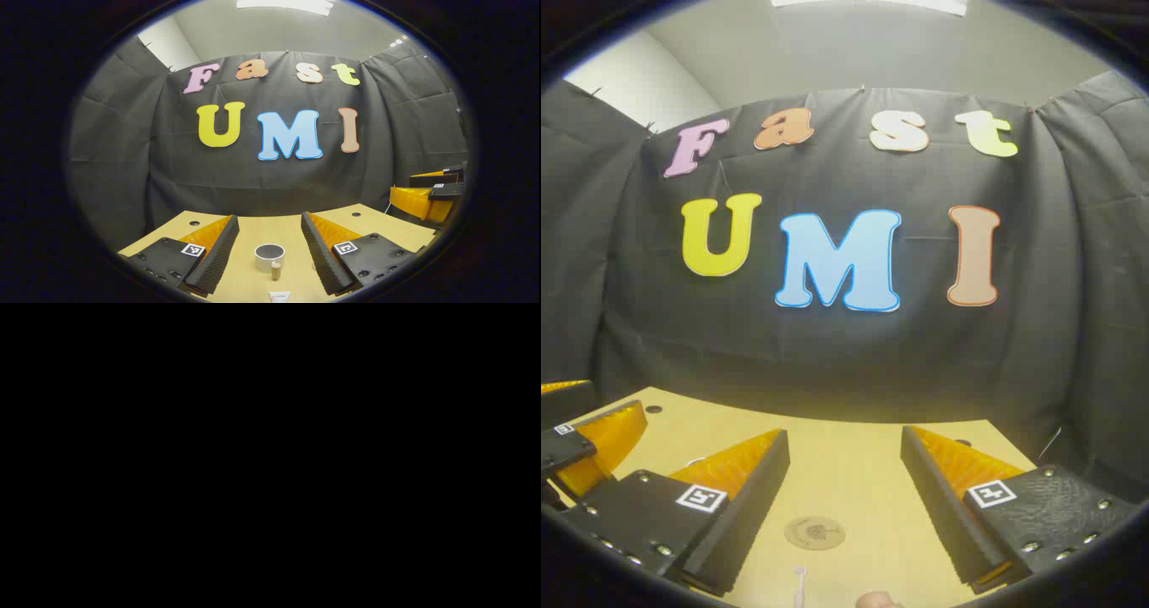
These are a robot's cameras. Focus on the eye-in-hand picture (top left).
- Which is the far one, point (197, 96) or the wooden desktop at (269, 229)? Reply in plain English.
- Seen from the camera, of point (197, 96) and the wooden desktop at (269, 229) the further one is point (197, 96).
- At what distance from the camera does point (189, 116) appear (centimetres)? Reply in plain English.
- The range from the camera to point (189, 116) is 81.2 centimetres.
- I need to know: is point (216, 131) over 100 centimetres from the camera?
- Nope.
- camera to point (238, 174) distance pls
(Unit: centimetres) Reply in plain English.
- In camera coordinates, point (238, 174) has a depth of 80.5 centimetres.
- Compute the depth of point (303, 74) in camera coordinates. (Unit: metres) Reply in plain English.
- Seen from the camera, point (303, 74) lies at a depth of 0.819 metres.
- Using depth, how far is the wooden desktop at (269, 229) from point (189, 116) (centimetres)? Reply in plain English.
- The distance separating the wooden desktop at (269, 229) and point (189, 116) is roughly 96.4 centimetres.
